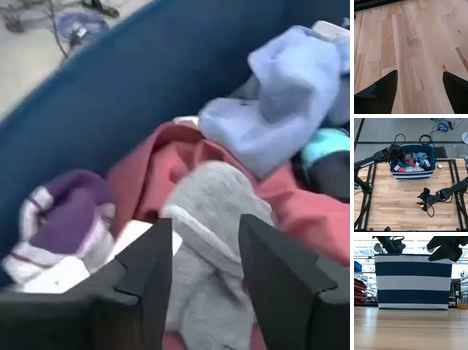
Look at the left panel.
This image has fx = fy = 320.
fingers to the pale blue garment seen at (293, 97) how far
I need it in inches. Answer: 5.1in
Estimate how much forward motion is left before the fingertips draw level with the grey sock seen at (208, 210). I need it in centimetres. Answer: 5.1cm
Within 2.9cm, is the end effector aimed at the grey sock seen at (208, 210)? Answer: yes
